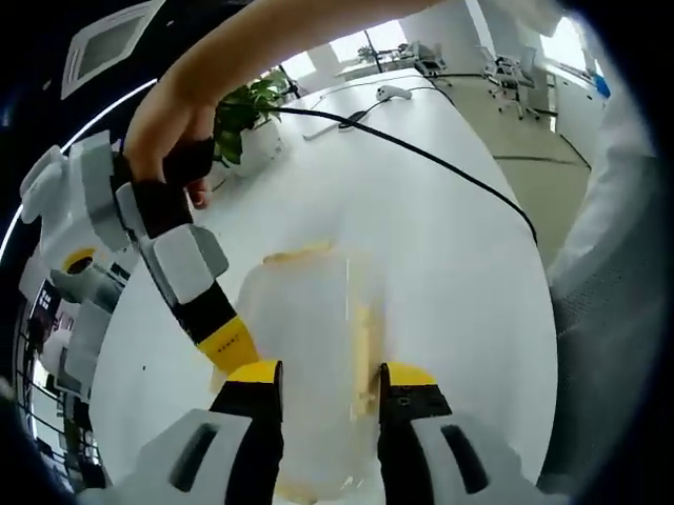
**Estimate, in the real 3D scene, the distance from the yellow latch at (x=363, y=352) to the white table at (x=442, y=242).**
roughly 0.135 m

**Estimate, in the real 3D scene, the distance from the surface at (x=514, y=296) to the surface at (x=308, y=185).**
roughly 0.364 m

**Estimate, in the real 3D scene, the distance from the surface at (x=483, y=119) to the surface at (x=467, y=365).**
roughly 2.633 m

